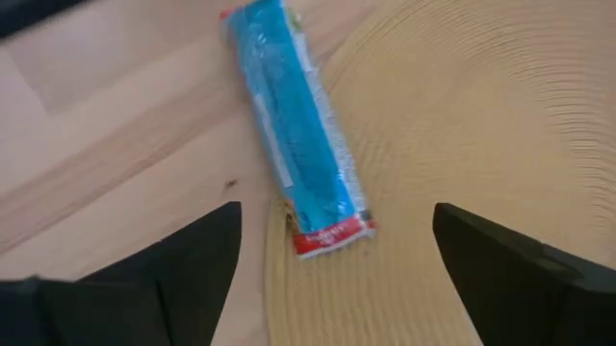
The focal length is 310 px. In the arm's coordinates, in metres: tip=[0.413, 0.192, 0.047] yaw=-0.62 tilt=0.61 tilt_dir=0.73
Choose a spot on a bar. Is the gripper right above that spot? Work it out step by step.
Bar: pixel (299, 183)
Where the gripper would land: (317, 228)
Offset right in the picture: about -0.009 m
Offset up in the picture: about 0.021 m
Picture right, in the arm's axes = (cos(yaw), sin(yaw)) = (cos(-0.62), sin(-0.62)) = (0.814, -0.581)
Picture up, in the arm's axes = (-sin(yaw), cos(yaw)) = (0.581, 0.814)
Move = offset right * picture right + offset up * picture up = -0.009 * (0.814, -0.581) + 0.021 * (0.581, 0.814) = (0.005, 0.022) m
New position = tip + move = (0.413, 0.192) + (0.005, 0.022) = (0.418, 0.214) m
Length of the move = sqrt(0.005^2 + 0.022^2) = 0.023 m
Lined up (within 0.02 m)? 0.023 >= 0.02, so no
